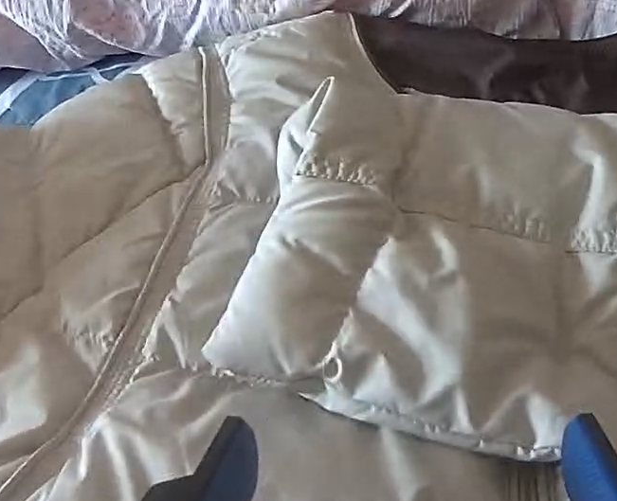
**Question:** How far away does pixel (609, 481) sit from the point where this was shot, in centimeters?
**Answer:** 8.3

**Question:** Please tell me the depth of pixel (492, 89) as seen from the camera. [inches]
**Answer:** 11.6

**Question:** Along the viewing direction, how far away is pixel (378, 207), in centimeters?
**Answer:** 20.1

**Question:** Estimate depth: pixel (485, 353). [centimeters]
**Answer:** 16.3

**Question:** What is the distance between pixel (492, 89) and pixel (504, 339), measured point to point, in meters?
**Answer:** 0.175

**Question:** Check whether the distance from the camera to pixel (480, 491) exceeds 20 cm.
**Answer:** No.

